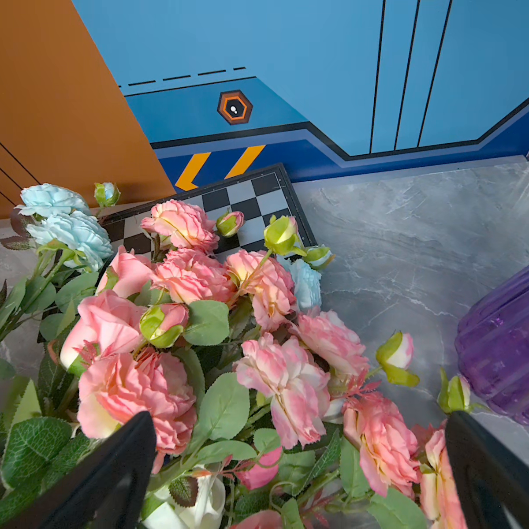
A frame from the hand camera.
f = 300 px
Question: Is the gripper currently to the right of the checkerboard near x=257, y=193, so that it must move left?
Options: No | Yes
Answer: Yes

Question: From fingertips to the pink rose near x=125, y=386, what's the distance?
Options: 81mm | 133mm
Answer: 133mm

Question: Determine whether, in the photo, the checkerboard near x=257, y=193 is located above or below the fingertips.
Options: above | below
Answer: above

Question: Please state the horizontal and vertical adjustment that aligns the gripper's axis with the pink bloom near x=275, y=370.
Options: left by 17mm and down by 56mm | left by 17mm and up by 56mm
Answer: left by 17mm and down by 56mm

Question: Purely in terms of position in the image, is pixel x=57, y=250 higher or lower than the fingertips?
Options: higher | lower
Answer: higher

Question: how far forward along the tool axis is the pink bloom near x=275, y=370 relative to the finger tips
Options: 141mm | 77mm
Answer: 77mm

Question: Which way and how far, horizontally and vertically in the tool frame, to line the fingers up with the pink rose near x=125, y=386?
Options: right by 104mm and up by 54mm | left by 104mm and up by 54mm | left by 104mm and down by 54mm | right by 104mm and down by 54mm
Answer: left by 104mm and down by 54mm

